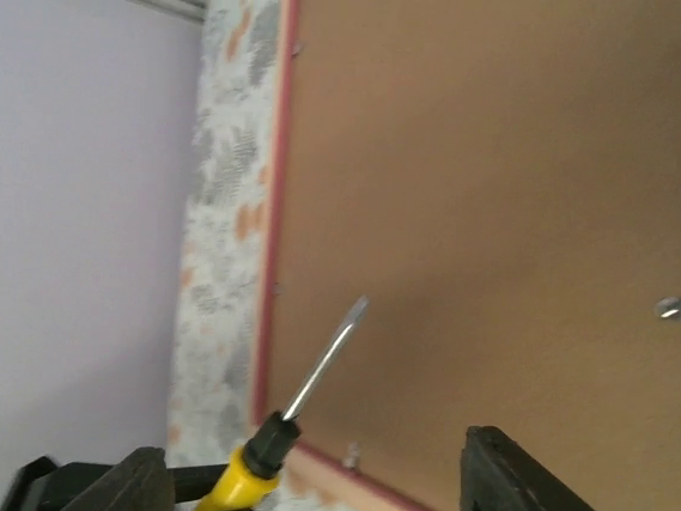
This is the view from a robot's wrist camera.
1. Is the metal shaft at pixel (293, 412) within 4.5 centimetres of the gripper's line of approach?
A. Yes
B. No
A. Yes
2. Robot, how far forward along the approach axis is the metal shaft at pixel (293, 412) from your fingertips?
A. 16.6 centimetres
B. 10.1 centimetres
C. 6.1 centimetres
C. 6.1 centimetres
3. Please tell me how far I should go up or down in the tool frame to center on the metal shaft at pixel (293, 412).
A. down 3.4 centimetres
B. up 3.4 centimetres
A. down 3.4 centimetres
